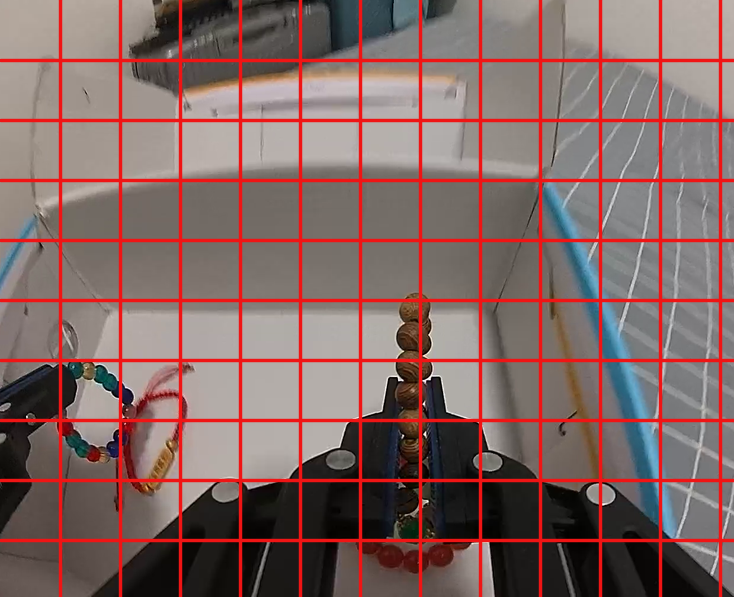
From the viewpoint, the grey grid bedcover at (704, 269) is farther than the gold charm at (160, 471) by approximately 103mm.
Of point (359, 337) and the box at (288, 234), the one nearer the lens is the box at (288, 234).
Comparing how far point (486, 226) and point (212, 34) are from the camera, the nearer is point (486, 226).
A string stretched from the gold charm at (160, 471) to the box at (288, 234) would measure 170mm.
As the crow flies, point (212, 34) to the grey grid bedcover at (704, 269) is 901mm.
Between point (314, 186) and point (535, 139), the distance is 124mm.
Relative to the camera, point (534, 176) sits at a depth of 165mm.
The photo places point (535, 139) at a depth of 176mm.
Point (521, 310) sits 198mm from the camera.
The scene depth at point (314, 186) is 178mm.
